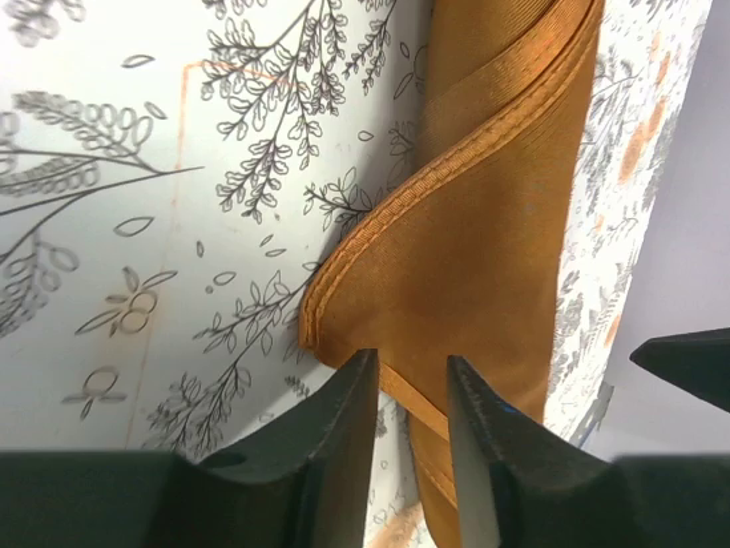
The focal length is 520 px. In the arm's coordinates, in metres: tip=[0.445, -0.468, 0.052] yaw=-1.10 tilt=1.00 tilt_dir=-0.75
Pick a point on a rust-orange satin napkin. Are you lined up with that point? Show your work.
Rust-orange satin napkin: pixel (447, 272)
Spot straight below the gripper: (371, 345)
Error right in the picture ~ 0.018 m
Error up in the picture ~ 0.021 m
Picture right, in the arm's axes = (cos(yaw), sin(yaw)) = (cos(-1.10), sin(-1.10)) = (0.454, -0.891)
Picture up, in the arm's axes = (-sin(yaw), cos(yaw)) = (0.891, 0.454)
Move = error right * picture right + error up * picture up = 0.018 * (0.454, -0.891) + 0.021 * (0.891, 0.454) = (0.027, -0.007) m
Goal = tip + move = (0.445, -0.468) + (0.027, -0.007) = (0.472, -0.475) m
Distance to move = sqrt(0.027**2 + (-0.007)**2) = 0.028 m
Lined up (within 0.02 m)? 0.028 >= 0.02, so no
